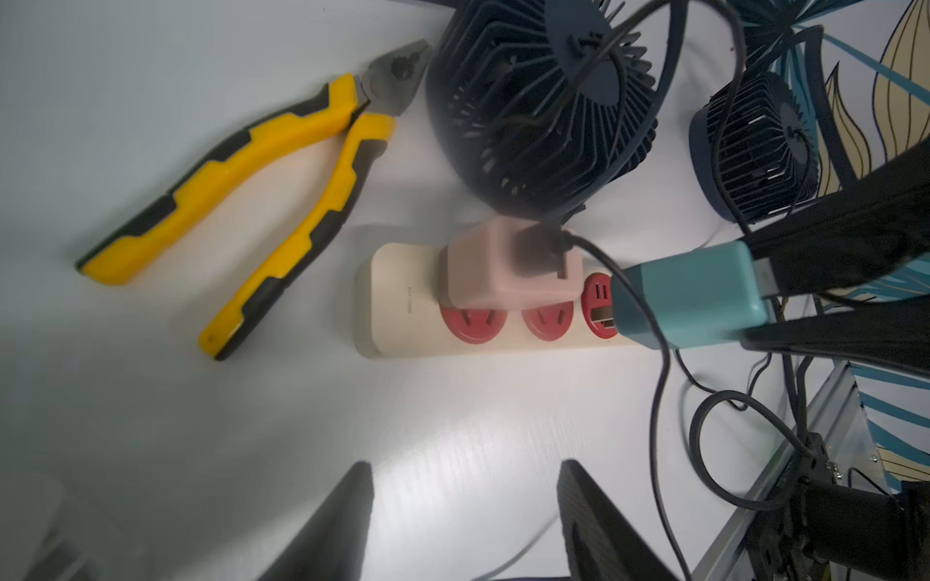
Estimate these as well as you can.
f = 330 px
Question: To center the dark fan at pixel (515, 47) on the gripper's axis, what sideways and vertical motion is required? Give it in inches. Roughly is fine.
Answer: 1 in to the right, then 4 in up

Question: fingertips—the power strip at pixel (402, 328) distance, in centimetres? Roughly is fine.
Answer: ~6 cm

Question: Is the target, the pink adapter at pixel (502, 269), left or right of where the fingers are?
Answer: right

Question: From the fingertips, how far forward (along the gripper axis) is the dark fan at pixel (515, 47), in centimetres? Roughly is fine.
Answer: ~11 cm

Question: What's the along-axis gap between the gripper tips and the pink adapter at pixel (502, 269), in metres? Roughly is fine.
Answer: ~0.03 m

